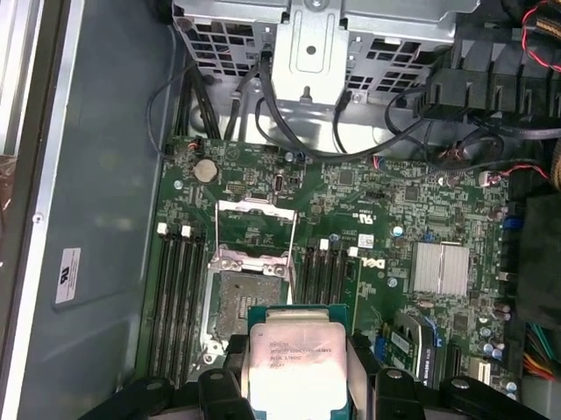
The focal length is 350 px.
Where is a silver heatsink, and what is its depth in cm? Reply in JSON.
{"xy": [441, 266], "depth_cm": 28.9}
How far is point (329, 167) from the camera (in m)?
0.31
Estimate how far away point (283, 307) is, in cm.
16.2
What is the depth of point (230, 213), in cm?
30.5
